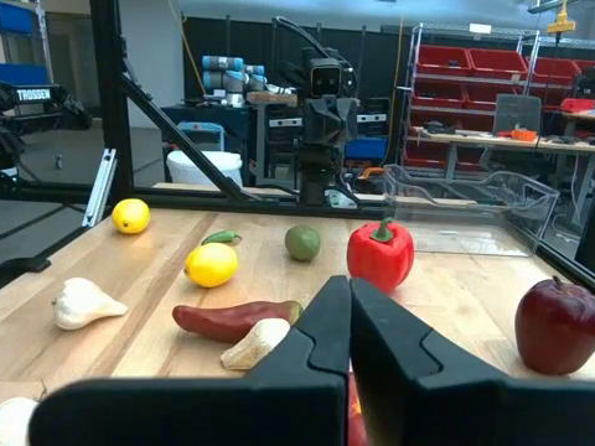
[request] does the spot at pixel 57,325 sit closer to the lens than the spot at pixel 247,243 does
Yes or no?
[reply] yes
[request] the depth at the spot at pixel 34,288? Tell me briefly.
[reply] 47.4 cm, roughly.
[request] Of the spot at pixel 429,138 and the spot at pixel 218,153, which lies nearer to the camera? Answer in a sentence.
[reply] I'd say the spot at pixel 218,153.
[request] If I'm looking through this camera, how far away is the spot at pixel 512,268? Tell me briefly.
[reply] Close to 58.5 cm.
